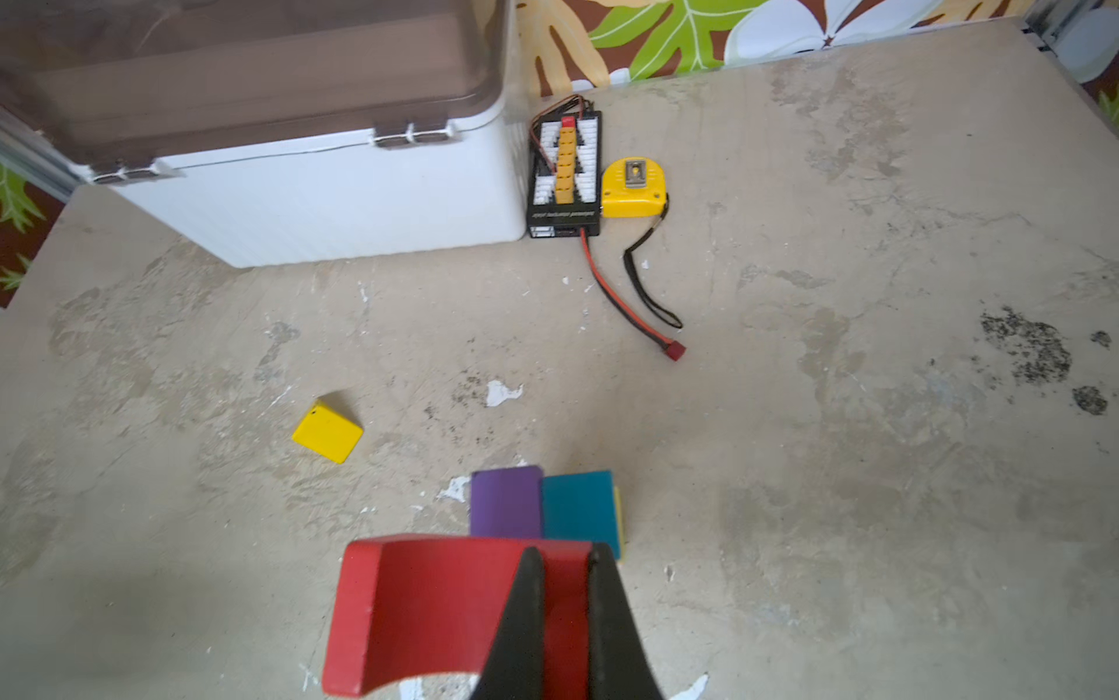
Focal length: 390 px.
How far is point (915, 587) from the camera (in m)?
0.24
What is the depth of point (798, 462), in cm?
27.1
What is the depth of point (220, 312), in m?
0.39
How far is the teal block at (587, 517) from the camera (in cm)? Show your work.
Actual size ≈ 3.0 cm
Edge pixels: (543, 521), (621, 514)
Size in the image = √((621 − 543)² + (521 − 514)²) = 78 px
Depth = focal length × actual size / size in the image = 390 × 3.0 / 78 = 15.0 cm
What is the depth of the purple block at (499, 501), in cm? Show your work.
Actual size ≈ 3.0 cm
Edge pixels: (470, 501), (542, 502)
Size in the image = √((542 − 470)² + (502 − 501)²) = 72 px
Depth = focal length × actual size / size in the image = 390 × 3.0 / 72 = 16.2 cm
